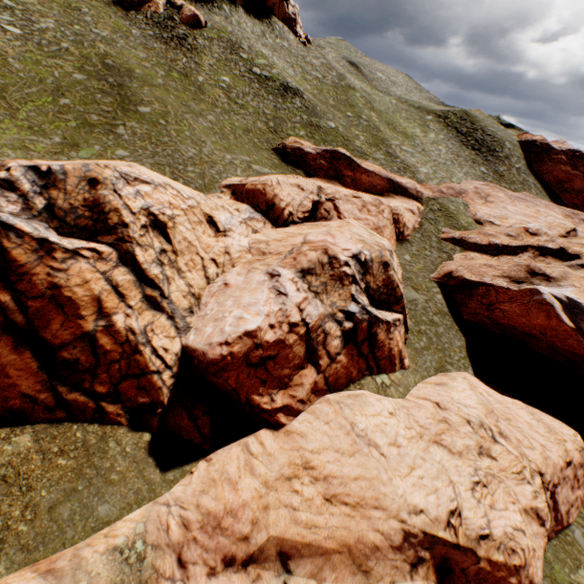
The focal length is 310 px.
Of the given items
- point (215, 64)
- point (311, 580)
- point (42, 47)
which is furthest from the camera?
point (215, 64)

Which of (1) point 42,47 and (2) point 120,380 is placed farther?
(1) point 42,47

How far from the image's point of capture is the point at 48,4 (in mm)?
34168

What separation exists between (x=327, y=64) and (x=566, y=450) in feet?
201

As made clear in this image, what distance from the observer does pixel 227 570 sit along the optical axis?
39.2ft

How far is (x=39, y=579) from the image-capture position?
32.7 feet

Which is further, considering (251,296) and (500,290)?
(500,290)

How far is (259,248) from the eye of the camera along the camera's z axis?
21.6 meters

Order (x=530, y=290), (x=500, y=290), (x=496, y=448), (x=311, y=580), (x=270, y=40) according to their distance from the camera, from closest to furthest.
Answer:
(x=311, y=580), (x=496, y=448), (x=530, y=290), (x=500, y=290), (x=270, y=40)

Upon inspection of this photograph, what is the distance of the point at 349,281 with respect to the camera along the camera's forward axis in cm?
1799

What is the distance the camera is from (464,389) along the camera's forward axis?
64.5ft

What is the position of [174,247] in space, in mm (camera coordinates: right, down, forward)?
(-6546, -2523, 17026)

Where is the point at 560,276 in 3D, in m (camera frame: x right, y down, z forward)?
(21.87, -1.28, 24.79)

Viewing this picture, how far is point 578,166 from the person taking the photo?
5269cm

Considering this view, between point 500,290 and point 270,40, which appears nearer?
point 500,290

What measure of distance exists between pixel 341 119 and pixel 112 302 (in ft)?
136

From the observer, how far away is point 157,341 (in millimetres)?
14929

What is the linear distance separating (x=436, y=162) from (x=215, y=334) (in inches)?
1780

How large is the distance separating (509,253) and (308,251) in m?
24.6

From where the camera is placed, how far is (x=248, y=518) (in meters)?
12.7

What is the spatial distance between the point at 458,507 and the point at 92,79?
4336 centimetres

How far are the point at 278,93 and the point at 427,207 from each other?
24936 millimetres

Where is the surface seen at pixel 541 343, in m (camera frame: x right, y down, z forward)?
(20.40, 4.19, 24.99)
